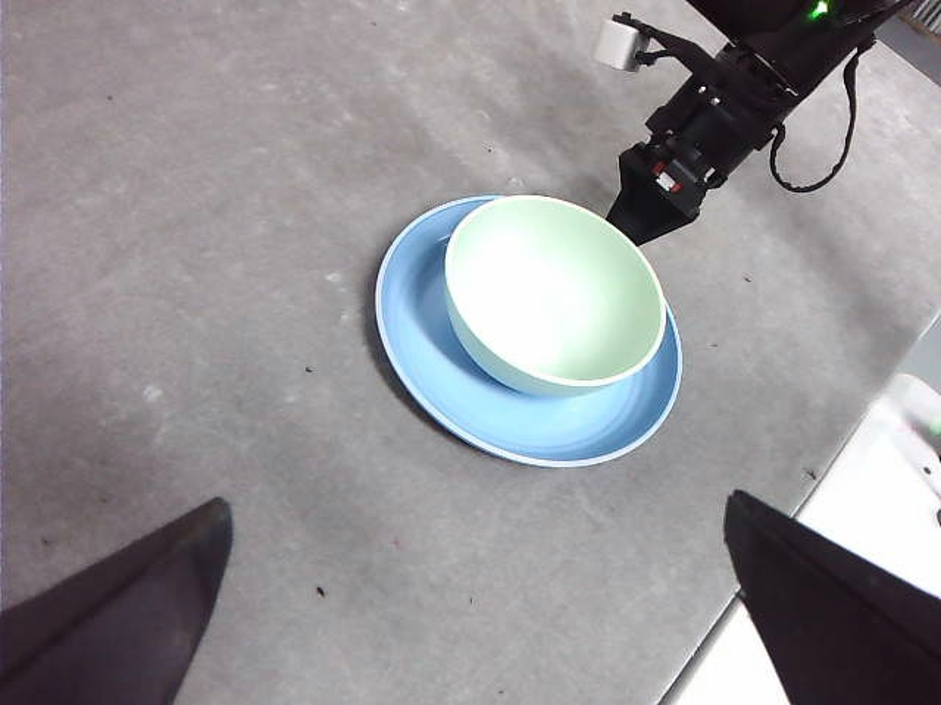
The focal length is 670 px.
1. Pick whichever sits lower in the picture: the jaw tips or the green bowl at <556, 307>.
The jaw tips are lower in the picture.
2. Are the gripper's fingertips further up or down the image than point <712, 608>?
In the image, the gripper's fingertips appear further up.
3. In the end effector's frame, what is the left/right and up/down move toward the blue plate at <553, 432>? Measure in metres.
It's 0.042 m right and 0.113 m down.
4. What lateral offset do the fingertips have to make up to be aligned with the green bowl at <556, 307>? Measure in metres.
Approximately 0.050 m right.
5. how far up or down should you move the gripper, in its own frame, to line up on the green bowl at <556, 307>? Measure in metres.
Shift 0.060 m down.
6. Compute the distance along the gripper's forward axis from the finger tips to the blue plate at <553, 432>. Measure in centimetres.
25.2 cm or so.
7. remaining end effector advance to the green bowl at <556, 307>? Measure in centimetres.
Around 33.5 cm to go.
